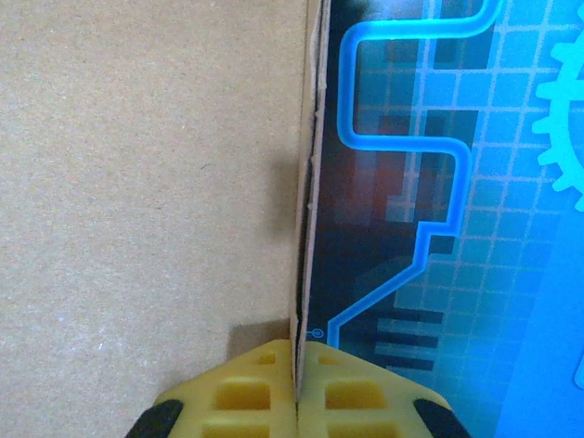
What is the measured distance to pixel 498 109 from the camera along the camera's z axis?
1.255 feet

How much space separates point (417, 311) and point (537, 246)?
16.7 centimetres

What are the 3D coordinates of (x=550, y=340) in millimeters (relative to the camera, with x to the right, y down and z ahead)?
(341, 160, 473)

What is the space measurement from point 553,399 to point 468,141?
40.0 centimetres

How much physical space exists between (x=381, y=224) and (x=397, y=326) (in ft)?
0.524

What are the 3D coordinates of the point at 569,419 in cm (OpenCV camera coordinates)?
(40.0, 29.0, 51.6)

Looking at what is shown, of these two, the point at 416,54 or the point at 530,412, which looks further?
the point at 530,412

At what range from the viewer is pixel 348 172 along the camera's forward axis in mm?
439

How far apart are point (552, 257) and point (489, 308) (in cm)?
9.8

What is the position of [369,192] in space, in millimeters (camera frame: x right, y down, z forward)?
(94, -32, 445)

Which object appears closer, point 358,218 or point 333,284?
point 358,218

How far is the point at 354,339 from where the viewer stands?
1.753 feet

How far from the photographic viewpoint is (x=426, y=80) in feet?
1.263

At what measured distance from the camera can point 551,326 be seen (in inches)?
18.32

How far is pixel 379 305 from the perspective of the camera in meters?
0.504

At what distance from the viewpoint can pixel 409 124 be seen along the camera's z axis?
40.5 cm

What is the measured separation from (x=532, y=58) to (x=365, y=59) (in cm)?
16.3

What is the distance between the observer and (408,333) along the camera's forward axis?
51.2 cm

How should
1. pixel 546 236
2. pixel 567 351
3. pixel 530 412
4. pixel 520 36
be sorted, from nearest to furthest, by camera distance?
pixel 520 36, pixel 546 236, pixel 567 351, pixel 530 412

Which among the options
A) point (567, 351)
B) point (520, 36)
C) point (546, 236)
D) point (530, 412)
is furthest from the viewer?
point (530, 412)

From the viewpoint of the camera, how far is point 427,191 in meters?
0.431

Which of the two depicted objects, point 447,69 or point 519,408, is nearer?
point 447,69

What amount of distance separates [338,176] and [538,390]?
42.0 cm
